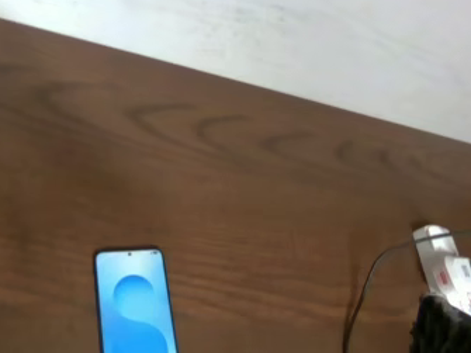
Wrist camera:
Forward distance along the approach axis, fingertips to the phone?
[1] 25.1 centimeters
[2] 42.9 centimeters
1
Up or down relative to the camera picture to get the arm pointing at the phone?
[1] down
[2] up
1
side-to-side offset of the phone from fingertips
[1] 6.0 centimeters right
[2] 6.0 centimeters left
2
